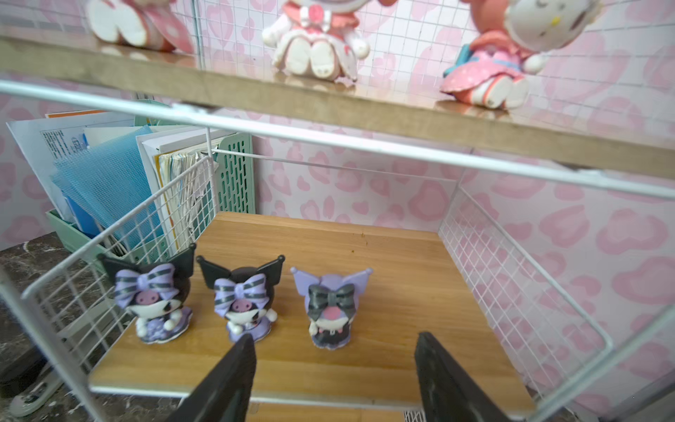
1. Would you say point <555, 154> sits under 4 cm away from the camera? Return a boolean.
false
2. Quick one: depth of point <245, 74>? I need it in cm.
7.1 cm
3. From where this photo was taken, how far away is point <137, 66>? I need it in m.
0.065 m
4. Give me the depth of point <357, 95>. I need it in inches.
2.8 in
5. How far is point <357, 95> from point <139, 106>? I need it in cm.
6.3 cm
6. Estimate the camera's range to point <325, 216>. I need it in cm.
54.6 cm
